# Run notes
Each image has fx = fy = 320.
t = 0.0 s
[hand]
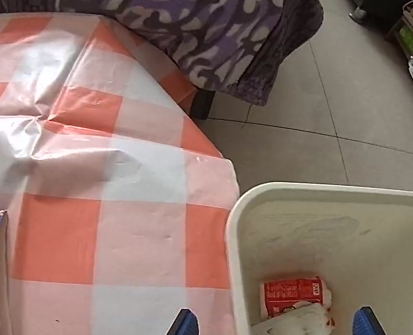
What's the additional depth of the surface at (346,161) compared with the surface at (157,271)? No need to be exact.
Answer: The depth of the surface at (346,161) minus the depth of the surface at (157,271) comes out to 44cm.
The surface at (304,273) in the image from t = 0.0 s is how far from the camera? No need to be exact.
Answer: The range from the camera to the surface at (304,273) in the image from t = 0.0 s is 41cm.
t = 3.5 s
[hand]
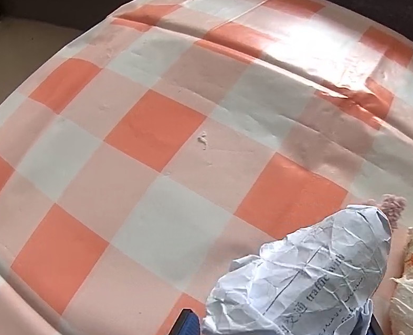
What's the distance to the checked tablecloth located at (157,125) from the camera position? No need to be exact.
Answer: The checked tablecloth located at (157,125) appears at a camera distance of 24cm.
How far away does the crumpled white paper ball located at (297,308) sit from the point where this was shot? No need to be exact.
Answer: The z-distance from the camera to the crumpled white paper ball located at (297,308) is 8cm.
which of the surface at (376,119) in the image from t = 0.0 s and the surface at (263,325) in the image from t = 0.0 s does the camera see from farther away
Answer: Between the surface at (376,119) in the image from t = 0.0 s and the surface at (263,325) in the image from t = 0.0 s, the object deeper in the scene is the surface at (376,119) in the image from t = 0.0 s.
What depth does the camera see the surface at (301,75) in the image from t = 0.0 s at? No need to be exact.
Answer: From where the picture was taken, the surface at (301,75) in the image from t = 0.0 s is about 74cm away.
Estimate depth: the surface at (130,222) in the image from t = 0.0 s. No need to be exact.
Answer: Measured from the camera, the surface at (130,222) in the image from t = 0.0 s is 20cm away.
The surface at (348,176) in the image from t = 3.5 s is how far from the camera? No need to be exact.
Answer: The distance from the camera to the surface at (348,176) in the image from t = 3.5 s is 21cm.
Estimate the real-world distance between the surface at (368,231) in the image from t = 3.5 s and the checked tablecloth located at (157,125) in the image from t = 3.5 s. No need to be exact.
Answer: Measured in 3D, the distance from the surface at (368,231) in the image from t = 3.5 s to the checked tablecloth located at (157,125) in the image from t = 3.5 s is 18cm.
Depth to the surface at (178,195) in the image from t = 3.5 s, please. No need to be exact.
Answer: In camera coordinates, the surface at (178,195) in the image from t = 3.5 s has a depth of 21cm.
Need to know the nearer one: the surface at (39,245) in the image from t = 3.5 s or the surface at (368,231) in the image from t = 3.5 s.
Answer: Depth-wise, of the surface at (39,245) in the image from t = 3.5 s and the surface at (368,231) in the image from t = 3.5 s, the nearer is the surface at (368,231) in the image from t = 3.5 s.
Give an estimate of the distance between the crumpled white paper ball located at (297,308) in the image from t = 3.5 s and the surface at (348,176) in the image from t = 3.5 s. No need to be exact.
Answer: Between the crumpled white paper ball located at (297,308) in the image from t = 3.5 s and the surface at (348,176) in the image from t = 3.5 s, the distance is 15cm.
